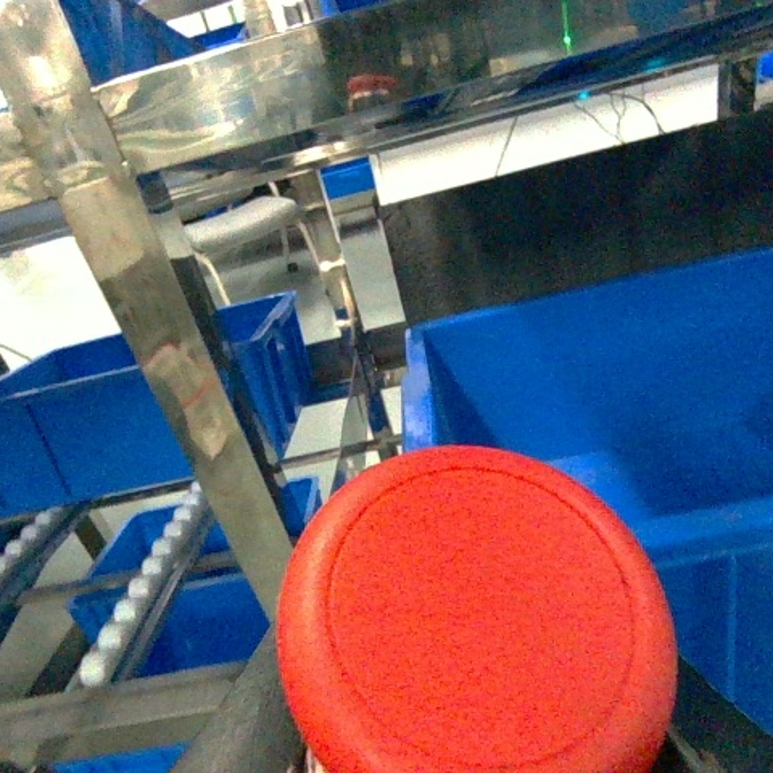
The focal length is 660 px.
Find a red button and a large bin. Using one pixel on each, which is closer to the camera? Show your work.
Red button: pixel (475, 619), depth ~ 6.3 cm
Large bin: pixel (65, 430), depth ~ 84.9 cm
Comparison: 6.3 < 84.9
Closer to the camera: red button
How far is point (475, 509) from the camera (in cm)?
6.8
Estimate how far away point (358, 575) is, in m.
0.06
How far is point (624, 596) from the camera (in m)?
0.07
